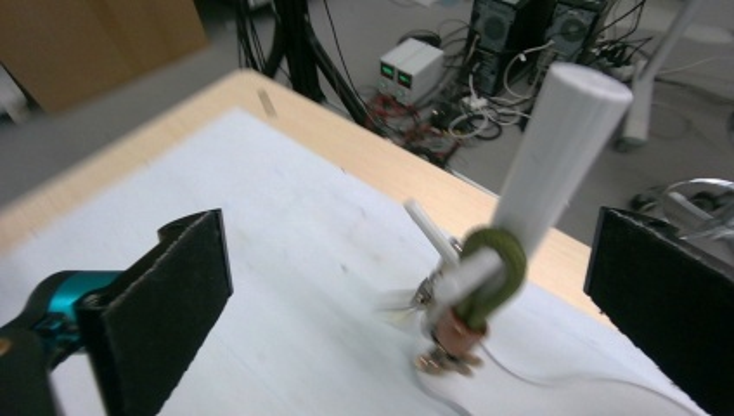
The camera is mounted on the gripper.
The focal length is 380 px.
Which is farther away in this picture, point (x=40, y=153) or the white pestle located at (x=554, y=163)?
Of point (x=40, y=153) and the white pestle located at (x=554, y=163), the more distant from the viewpoint is point (x=40, y=153).

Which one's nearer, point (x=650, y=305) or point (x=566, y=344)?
From the camera's viewpoint, the closer of point (x=650, y=305) and point (x=566, y=344) is point (x=650, y=305).

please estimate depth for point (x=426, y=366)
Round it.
The distance between the lens and point (x=426, y=366) is 27 cm.

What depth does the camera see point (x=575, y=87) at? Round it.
From where the picture was taken, point (x=575, y=87) is about 9 cm away.

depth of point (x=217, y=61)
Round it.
In this image, the depth of point (x=217, y=61) is roughly 175 cm.

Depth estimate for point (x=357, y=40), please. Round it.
Point (x=357, y=40) lies at roughly 184 cm from the camera.

